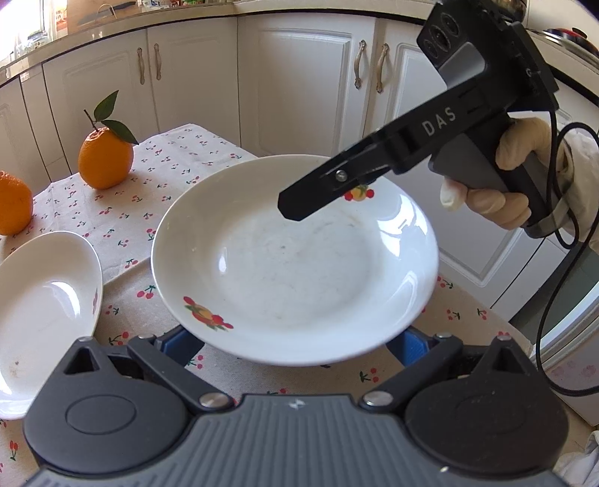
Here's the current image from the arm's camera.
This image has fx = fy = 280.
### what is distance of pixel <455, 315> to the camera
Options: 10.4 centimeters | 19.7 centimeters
19.7 centimeters

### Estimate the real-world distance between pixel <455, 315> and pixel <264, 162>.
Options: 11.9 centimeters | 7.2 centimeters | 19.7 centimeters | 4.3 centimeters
19.7 centimeters

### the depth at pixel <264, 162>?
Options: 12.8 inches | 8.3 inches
8.3 inches

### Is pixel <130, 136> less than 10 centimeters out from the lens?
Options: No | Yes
No

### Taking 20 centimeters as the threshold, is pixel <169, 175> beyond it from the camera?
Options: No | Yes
Yes

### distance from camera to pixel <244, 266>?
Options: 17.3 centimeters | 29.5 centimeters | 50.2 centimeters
17.3 centimeters

